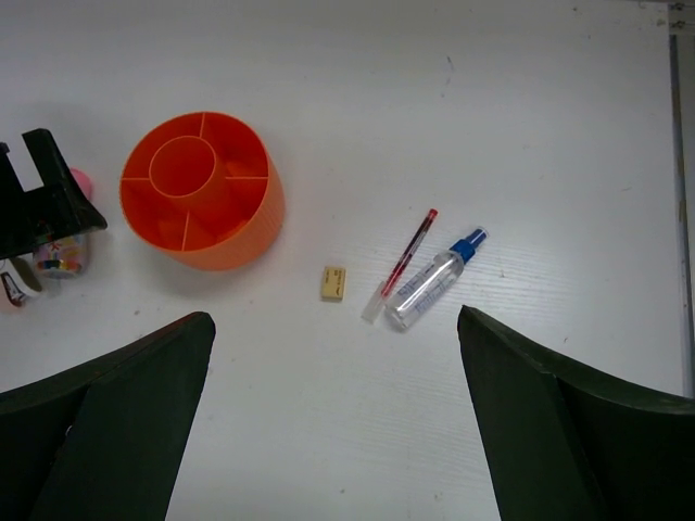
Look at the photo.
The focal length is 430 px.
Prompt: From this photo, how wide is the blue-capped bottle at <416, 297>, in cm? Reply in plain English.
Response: The estimated width of the blue-capped bottle at <416, 297> is 3.0 centimetres.

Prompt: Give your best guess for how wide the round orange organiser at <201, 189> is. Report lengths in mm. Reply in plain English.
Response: The round orange organiser at <201, 189> is approximately 147 millimetres in width.

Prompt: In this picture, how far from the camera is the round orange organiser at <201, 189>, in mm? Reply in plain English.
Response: From the viewpoint of this photo, the round orange organiser at <201, 189> is 373 millimetres away.

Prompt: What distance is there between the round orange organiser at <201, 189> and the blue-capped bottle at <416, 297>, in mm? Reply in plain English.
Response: A string stretched from the round orange organiser at <201, 189> to the blue-capped bottle at <416, 297> would measure 225 millimetres.

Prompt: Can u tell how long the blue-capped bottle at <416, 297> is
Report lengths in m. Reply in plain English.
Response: In the real world, the longest dimension of the blue-capped bottle at <416, 297> is about 0.135 metres.

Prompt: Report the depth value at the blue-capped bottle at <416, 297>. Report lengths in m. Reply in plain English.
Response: The depth of the blue-capped bottle at <416, 297> is 0.426 metres.

